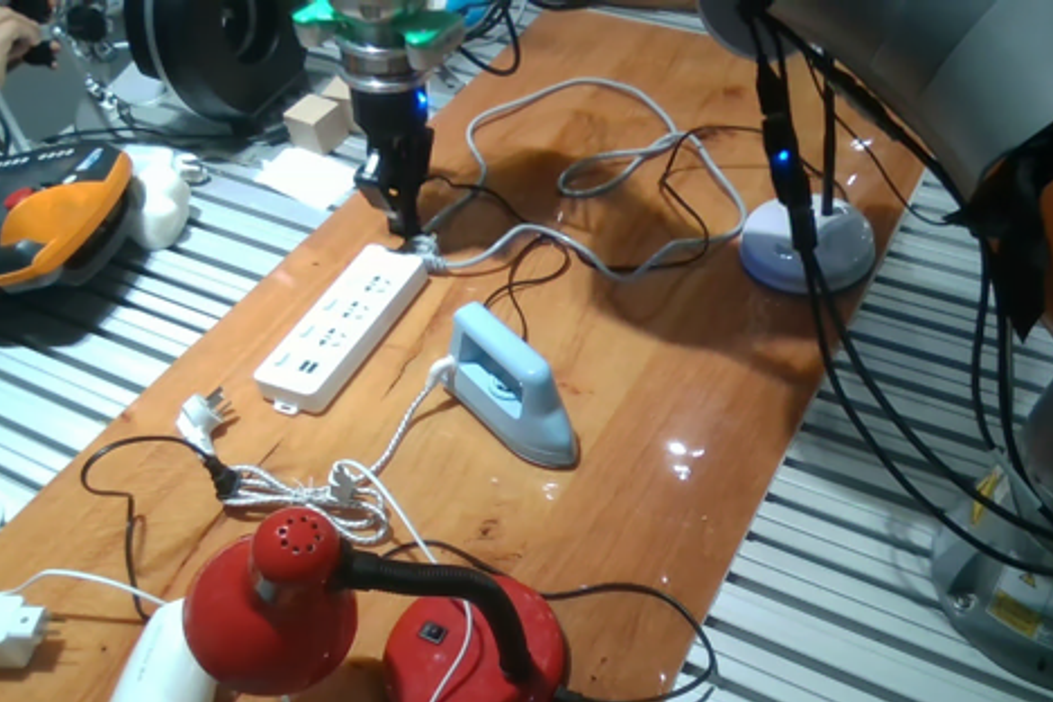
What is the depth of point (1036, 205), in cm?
53.7
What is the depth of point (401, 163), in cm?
105.6
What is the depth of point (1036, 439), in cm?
69.4
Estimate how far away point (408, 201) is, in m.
1.131
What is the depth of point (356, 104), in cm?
101.7
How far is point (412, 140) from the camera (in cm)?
106.9
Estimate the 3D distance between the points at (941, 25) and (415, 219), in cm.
70.8
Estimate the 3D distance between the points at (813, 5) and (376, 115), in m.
0.542
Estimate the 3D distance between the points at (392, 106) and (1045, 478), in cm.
68.5
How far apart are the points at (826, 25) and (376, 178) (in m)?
0.553
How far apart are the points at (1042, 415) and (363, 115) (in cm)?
69.1
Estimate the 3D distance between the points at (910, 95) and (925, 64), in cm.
2.4
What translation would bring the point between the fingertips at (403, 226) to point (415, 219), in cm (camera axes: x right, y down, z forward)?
1.1, -0.9, 0.9
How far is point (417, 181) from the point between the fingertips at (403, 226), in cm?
5.4
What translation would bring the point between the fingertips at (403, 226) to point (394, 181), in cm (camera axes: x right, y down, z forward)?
0.4, -3.6, -6.2
